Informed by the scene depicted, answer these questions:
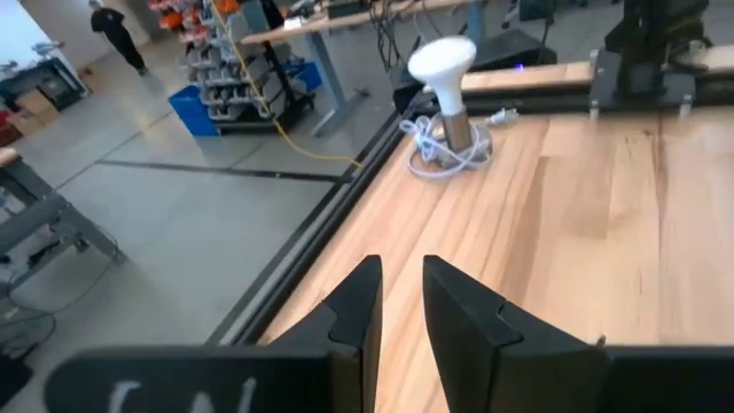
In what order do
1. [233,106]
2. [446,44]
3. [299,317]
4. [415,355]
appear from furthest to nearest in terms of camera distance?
[233,106] → [446,44] → [299,317] → [415,355]

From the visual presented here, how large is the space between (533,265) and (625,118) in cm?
30.9

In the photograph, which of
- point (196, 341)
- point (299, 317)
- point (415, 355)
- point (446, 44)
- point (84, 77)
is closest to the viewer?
point (415, 355)

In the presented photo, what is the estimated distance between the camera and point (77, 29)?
18.468ft

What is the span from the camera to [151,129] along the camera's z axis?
442.3 cm

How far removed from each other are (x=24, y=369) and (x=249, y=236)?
3.989 ft

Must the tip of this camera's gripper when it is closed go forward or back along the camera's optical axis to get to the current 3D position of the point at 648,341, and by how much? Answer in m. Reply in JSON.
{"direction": "forward", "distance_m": 0.204}

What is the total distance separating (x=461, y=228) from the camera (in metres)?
0.480

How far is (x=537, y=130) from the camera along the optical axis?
0.589 metres

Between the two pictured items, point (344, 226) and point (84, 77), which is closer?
point (344, 226)

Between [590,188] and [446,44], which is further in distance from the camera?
[446,44]

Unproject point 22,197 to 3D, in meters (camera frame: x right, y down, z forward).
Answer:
(-2.142, -0.074, 2.266)

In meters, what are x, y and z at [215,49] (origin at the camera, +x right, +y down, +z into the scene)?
(-1.204, -1.243, 2.868)

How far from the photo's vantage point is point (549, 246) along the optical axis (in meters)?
0.417

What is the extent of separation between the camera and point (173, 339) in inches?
68.24

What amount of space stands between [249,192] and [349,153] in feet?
2.442

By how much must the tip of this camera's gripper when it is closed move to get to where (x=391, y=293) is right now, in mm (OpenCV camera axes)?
(15, 79, 329)

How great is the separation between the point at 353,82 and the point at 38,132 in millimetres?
5209

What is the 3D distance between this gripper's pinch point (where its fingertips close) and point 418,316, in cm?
31.3

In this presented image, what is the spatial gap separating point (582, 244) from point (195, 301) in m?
1.913

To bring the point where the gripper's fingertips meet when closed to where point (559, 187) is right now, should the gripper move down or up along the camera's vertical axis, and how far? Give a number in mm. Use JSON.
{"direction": "up", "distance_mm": 48}

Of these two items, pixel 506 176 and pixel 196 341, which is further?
pixel 196 341

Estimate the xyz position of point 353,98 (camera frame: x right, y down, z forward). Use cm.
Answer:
(-13.7, -95.1, 316.1)

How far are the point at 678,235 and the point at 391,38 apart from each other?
1779 millimetres

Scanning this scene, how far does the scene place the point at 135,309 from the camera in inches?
78.33

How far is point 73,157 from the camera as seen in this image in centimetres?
425.8

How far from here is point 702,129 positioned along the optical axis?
0.477m
